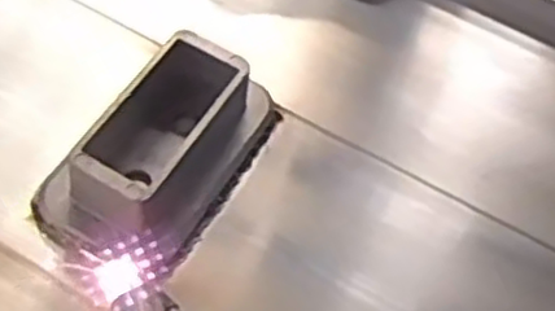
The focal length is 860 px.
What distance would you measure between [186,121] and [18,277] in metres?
0.09

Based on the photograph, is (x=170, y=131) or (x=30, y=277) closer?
(x=30, y=277)

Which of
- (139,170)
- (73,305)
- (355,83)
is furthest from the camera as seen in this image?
(355,83)

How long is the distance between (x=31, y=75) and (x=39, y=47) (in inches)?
0.58

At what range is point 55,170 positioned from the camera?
32.4cm

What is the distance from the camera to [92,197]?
0.32m

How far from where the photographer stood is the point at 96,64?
1.162 ft

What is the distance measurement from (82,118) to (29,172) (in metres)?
0.03

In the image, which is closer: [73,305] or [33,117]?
[73,305]

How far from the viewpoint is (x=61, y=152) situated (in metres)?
0.33

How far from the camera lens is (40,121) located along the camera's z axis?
33.9cm

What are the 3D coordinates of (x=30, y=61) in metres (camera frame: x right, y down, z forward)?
(-0.103, -0.039, 0.352)

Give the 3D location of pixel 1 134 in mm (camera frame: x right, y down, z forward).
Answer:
(-109, -8, 333)

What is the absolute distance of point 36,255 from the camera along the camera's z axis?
30.5 cm

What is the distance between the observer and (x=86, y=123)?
0.34m

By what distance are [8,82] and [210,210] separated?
3.98 inches

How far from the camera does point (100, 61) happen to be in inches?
13.96

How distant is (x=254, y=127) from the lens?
1.128ft

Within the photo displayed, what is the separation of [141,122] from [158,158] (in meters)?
0.02

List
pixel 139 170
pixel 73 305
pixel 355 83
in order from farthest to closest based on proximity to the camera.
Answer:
1. pixel 355 83
2. pixel 139 170
3. pixel 73 305

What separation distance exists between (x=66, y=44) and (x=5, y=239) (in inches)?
3.66

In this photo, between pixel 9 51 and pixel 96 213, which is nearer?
pixel 96 213

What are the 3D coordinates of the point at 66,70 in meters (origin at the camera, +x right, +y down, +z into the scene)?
(-0.087, -0.035, 0.351)
